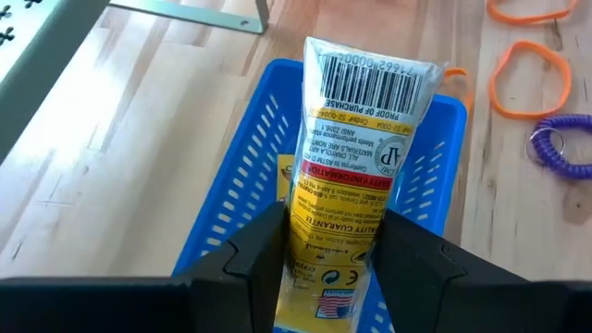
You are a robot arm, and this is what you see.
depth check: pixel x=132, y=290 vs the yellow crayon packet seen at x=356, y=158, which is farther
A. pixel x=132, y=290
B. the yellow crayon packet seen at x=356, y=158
B
